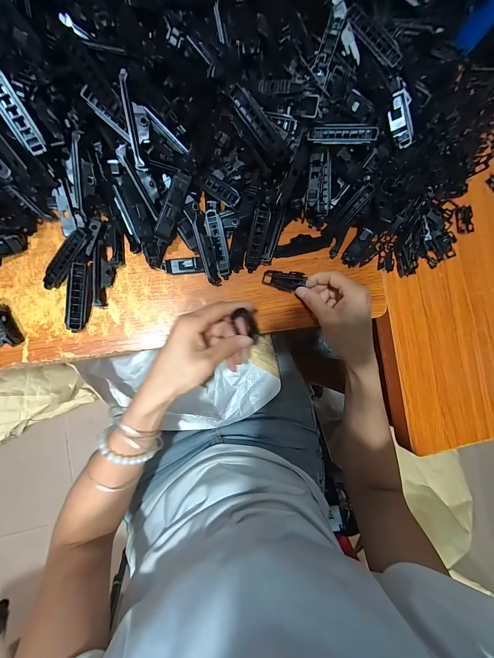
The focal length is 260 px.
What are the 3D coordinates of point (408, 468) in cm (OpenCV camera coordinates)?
(51.7, 44.6, 83.2)

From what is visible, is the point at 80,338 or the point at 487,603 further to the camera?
the point at 80,338

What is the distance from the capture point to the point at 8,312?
0.29 meters

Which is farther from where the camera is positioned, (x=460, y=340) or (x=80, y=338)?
(x=460, y=340)

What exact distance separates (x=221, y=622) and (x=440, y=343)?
39.6 centimetres

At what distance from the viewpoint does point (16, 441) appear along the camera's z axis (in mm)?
825

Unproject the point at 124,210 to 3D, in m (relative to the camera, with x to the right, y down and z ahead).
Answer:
(-0.136, -0.133, 0.290)

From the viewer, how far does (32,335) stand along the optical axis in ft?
0.97

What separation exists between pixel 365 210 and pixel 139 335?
1.041 ft

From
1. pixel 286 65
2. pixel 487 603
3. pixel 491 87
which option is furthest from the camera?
pixel 491 87

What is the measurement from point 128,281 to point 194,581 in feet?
0.96

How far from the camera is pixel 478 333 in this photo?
1.250 ft

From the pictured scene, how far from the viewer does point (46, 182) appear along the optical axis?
260 millimetres

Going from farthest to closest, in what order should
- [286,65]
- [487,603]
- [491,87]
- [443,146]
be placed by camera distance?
[491,87]
[443,146]
[286,65]
[487,603]

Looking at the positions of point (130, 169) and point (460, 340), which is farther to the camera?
point (460, 340)

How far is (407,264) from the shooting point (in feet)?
1.16

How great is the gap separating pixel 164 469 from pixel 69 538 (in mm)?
137

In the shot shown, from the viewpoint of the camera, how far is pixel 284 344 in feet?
1.65

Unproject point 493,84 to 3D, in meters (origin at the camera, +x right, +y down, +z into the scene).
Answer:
(0.377, -0.374, 0.396)

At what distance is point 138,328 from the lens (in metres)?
0.31

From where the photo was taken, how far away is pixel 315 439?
1.453 feet

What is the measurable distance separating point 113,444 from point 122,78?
0.35 m

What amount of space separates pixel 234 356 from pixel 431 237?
31.7 cm
